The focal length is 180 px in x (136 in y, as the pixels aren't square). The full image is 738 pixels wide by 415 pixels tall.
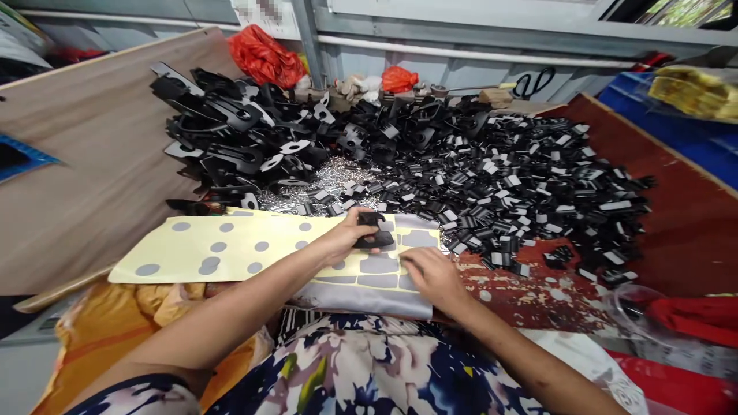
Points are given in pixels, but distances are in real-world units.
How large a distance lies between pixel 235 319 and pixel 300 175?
385 mm

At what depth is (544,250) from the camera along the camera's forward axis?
1.349 ft

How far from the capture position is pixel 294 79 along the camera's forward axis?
616 millimetres

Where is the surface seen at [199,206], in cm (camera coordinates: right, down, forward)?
(-41.8, -0.5, 47.1)

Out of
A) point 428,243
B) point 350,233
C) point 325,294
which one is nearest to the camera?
point 350,233

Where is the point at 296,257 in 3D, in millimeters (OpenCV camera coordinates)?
(-101, 93, 262)

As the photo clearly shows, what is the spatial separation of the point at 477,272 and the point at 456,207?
0.632 ft

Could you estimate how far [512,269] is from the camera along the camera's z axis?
14.80 inches

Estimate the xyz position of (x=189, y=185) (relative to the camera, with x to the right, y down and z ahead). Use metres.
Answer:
(-0.427, -0.069, 0.454)

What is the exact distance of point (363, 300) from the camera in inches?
13.19

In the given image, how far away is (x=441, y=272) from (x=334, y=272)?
7.96 inches

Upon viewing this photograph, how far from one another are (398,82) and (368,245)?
684 mm

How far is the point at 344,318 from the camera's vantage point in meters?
0.323

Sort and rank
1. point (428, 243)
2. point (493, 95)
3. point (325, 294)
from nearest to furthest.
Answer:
1. point (325, 294)
2. point (428, 243)
3. point (493, 95)

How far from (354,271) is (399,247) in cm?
11.2

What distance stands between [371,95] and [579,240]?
81.2 centimetres

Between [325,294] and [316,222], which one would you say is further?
[316,222]

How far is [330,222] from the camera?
1.404ft

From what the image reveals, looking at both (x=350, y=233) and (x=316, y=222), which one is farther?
(x=316, y=222)

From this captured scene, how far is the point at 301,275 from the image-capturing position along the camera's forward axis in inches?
10.54

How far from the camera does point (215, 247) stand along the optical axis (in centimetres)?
38.7

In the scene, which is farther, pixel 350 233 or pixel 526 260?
pixel 526 260

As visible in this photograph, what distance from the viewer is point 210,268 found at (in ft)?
1.182
